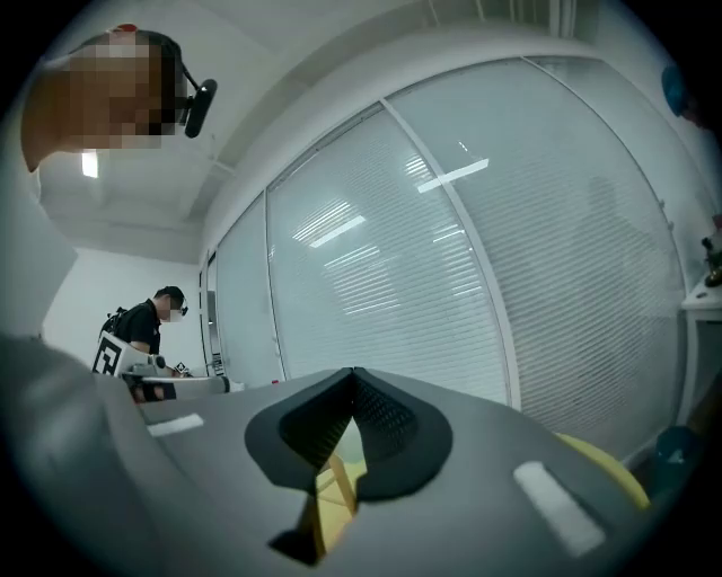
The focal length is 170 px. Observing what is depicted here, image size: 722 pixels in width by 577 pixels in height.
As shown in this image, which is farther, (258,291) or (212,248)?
(212,248)

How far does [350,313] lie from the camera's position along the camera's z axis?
74.3 cm

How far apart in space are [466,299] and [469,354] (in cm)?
19.4

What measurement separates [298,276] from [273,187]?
33.24 inches

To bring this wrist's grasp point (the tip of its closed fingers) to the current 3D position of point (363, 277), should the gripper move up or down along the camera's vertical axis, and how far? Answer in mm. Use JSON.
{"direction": "up", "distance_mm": 87}

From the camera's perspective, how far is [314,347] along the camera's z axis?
0.825 meters

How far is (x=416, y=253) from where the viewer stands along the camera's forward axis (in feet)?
2.043

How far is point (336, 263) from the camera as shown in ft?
2.616

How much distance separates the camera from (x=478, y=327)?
19.72 inches

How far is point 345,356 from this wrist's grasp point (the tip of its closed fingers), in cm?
68.8

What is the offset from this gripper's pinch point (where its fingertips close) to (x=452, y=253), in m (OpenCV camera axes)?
(0.337, -0.170, 0.451)

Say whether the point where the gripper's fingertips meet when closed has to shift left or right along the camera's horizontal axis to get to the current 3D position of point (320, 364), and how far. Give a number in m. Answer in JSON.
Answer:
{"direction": "left", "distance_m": 0.190}

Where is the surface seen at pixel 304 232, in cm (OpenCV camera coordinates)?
(-32.1, -30.4, 92.4)

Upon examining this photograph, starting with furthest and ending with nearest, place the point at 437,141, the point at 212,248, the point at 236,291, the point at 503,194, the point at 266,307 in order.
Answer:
the point at 212,248 > the point at 236,291 > the point at 266,307 > the point at 437,141 > the point at 503,194

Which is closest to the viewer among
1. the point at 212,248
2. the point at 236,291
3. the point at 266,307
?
the point at 266,307

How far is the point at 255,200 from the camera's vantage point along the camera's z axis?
1.266m

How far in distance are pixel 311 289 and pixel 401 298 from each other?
0.462 m

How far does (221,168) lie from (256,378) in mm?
2519

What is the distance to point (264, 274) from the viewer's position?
1069 millimetres

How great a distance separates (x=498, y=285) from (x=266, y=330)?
122.7 centimetres

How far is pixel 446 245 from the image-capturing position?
1.869 ft

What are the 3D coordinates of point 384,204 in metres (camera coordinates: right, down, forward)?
(0.105, -0.356, 0.699)

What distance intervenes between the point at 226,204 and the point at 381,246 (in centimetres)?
219.2

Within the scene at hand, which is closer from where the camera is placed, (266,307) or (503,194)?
(503,194)

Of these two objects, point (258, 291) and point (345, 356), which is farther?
point (258, 291)

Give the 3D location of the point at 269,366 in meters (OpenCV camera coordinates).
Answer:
(-0.603, 0.539, 0.989)

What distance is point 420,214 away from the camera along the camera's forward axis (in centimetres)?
62.1
